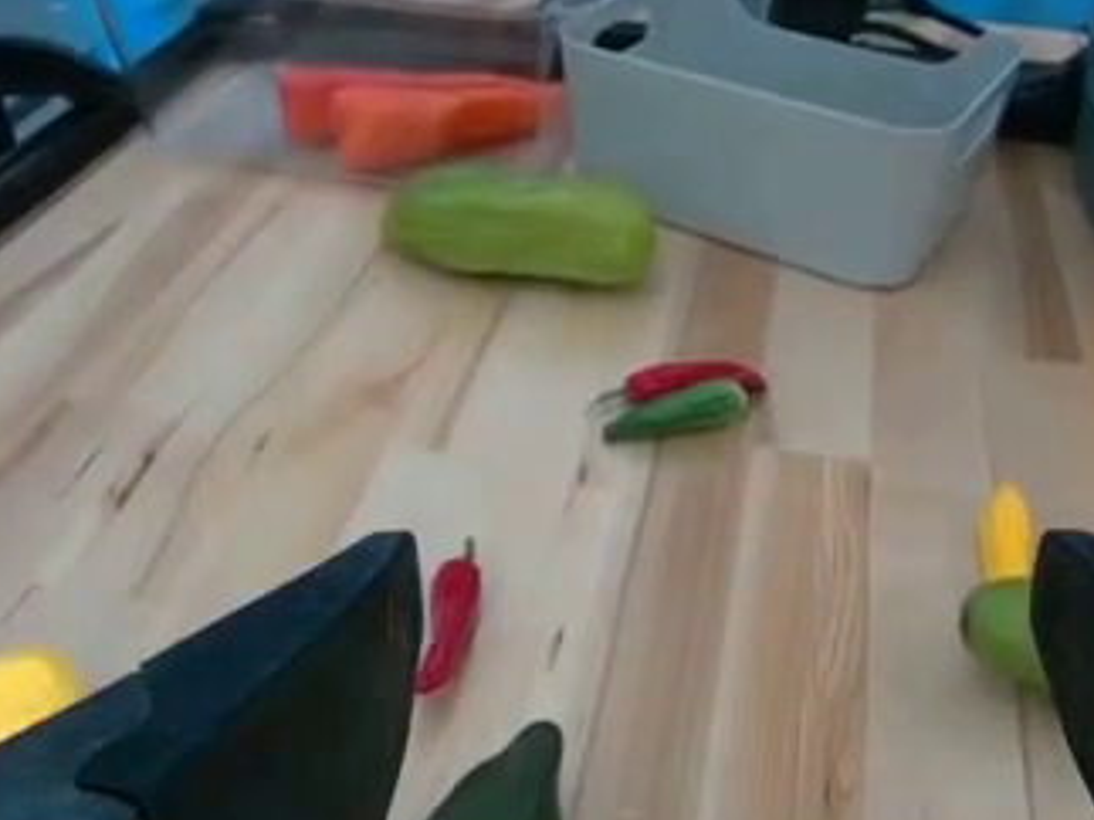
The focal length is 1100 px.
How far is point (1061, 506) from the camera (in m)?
0.388
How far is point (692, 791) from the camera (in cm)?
29.7
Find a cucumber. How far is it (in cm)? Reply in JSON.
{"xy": [486, 218], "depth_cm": 46.9}
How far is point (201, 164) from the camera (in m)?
0.568
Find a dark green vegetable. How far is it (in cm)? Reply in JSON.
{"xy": [709, 404], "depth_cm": 40.9}
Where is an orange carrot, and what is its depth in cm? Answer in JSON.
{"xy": [401, 127], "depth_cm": 54.8}
